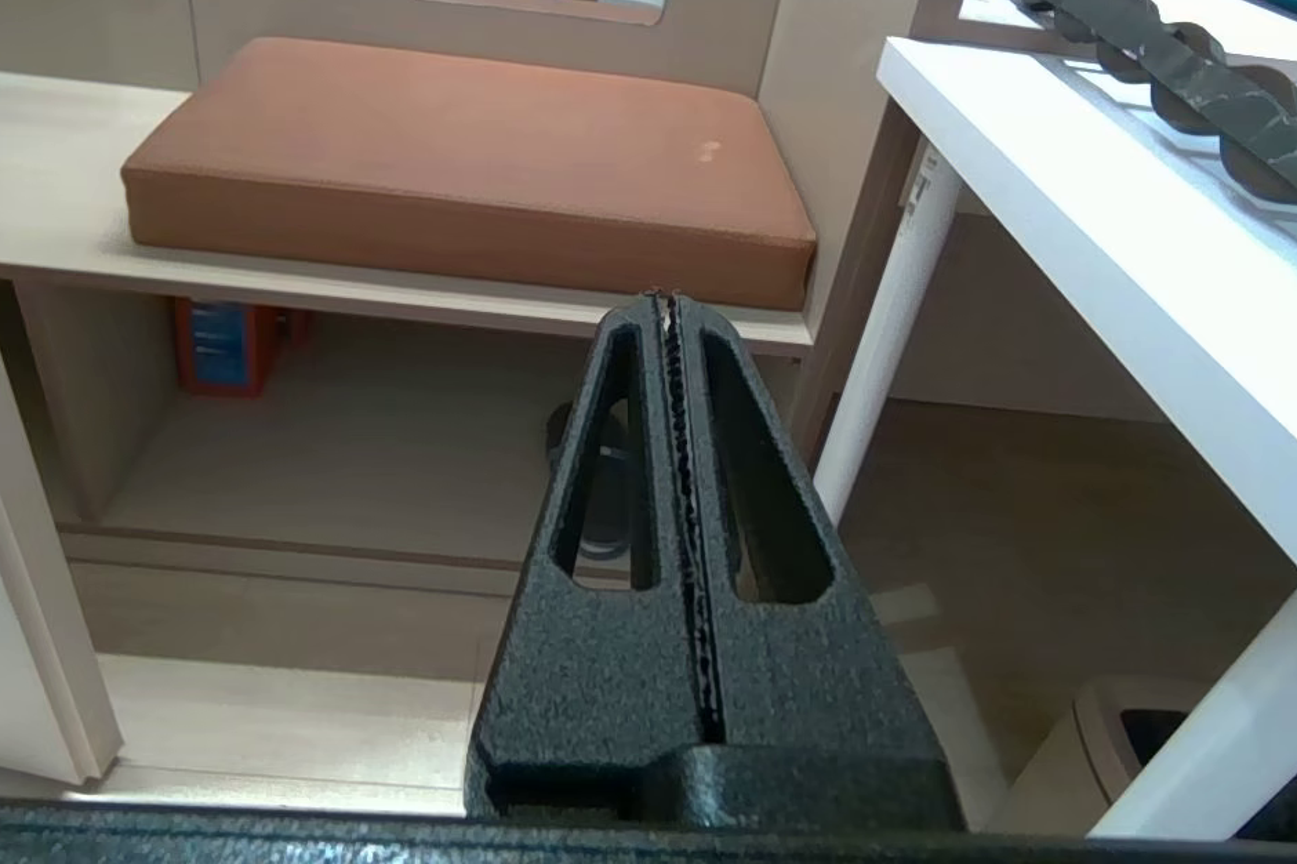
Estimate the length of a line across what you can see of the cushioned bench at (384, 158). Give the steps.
True size: about 66.8 cm
Edge pixels: (150, 134), (802, 201)
Size in pixels = sqrt((802 - 150)^2 + (201 - 134)^2) = 655 px
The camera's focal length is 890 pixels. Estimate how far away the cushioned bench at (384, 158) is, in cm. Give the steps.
Depth = focal length * true size / size in pixels = 890 * 66.8 / 655 = 90.8 cm
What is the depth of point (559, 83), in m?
1.14
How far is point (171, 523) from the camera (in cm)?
108.2
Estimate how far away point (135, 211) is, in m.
0.85
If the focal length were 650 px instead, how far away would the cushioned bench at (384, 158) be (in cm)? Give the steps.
Depth = focal length * true size / size in pixels = 650 * 66.8 / 655 = 66.3 cm
